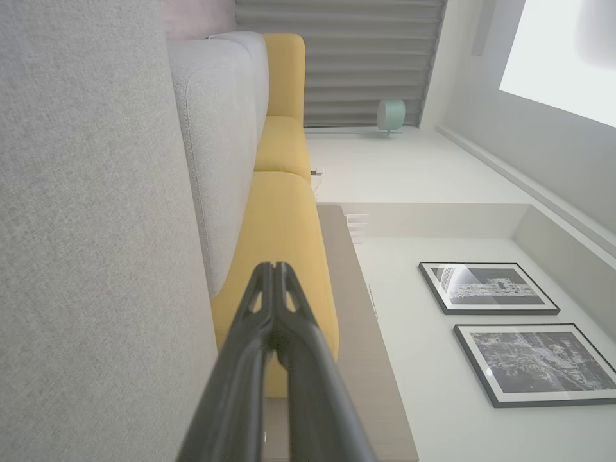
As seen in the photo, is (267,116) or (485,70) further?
(485,70)

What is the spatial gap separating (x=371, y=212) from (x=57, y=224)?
83.49 inches

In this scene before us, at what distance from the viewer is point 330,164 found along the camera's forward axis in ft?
9.04

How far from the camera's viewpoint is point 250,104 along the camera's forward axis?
1237 millimetres

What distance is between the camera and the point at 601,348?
156.2 centimetres

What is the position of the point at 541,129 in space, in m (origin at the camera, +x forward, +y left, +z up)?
(2.503, -1.727, 0.749)

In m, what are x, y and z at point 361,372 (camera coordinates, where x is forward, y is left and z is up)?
(1.069, -0.181, -0.482)

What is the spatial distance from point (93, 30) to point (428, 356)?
1615 millimetres

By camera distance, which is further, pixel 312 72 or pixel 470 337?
pixel 312 72

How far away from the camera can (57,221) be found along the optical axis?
0.521 ft

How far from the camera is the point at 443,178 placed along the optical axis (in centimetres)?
260.7

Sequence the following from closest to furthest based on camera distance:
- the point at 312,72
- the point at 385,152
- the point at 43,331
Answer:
1. the point at 43,331
2. the point at 385,152
3. the point at 312,72

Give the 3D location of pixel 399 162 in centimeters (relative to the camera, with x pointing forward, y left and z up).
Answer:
(288.4, -79.2, 60.4)

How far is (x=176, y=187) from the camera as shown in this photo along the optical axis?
0.35 m

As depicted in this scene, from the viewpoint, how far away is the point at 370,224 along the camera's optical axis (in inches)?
88.49

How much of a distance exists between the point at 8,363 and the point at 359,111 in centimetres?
403.2

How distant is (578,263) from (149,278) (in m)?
2.33

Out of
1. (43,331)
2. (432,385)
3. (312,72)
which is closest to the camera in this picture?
(43,331)

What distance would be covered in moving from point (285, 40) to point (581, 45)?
6.752ft

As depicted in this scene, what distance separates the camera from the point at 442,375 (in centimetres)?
138.5

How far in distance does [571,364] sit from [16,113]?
1.98 metres

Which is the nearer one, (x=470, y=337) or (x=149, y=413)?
(x=149, y=413)

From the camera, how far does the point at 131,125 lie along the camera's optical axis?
244mm
